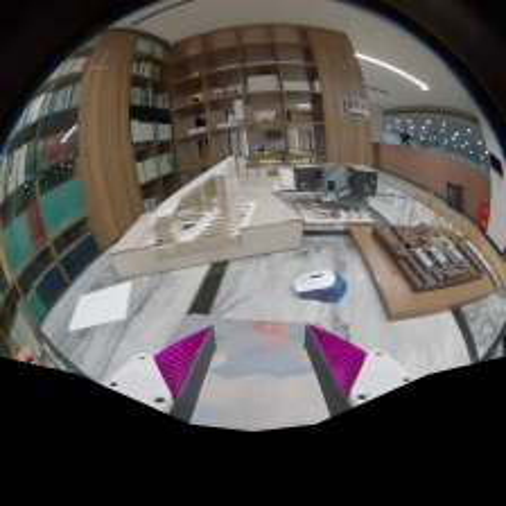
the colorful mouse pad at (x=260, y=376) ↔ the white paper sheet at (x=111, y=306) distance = 38.2 cm
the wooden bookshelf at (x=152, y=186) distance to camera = 221.7 cm
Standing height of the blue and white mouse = 3.2 cm
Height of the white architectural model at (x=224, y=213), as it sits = 22.0 cm
